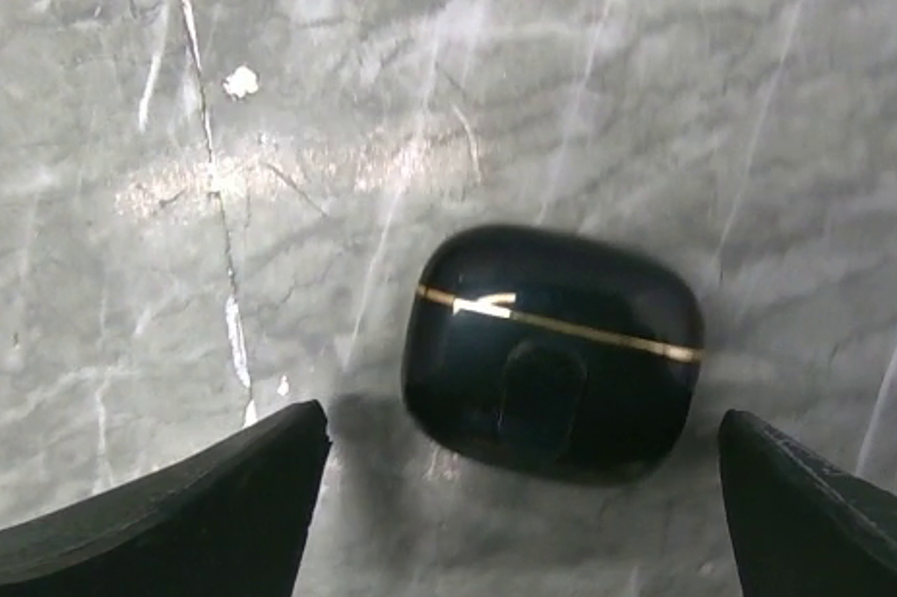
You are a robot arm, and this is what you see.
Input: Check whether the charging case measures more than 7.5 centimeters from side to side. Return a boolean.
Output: False
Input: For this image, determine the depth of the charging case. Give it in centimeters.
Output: I'd say 13 centimeters.
